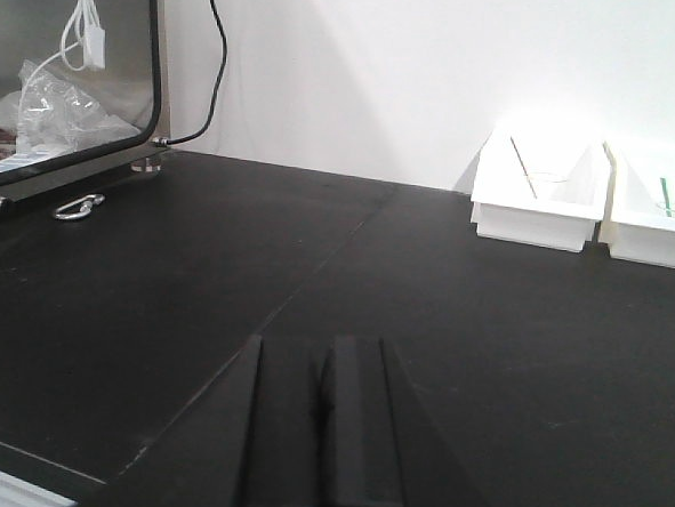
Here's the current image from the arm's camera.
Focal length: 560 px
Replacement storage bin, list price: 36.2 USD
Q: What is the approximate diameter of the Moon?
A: The Moon is approximately 3,474 kilometres in diameter.
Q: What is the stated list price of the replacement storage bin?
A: 36.2 USD
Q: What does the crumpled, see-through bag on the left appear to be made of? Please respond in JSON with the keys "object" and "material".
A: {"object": "crumpled see-through bag", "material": "plastic"}
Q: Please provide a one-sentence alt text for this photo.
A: A mostly bare black work surface stands against a white wall, with a few items placed around its edges.
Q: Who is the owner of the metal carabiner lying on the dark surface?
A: The photo does not show who owns the carabiner, so this cannot be determined.
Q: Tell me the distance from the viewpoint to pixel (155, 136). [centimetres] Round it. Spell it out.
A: ninety-four centimetres
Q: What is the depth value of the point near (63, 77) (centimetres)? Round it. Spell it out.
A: seventy-nine centimetres
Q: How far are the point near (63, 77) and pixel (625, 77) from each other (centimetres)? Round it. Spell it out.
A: eighty centimetres
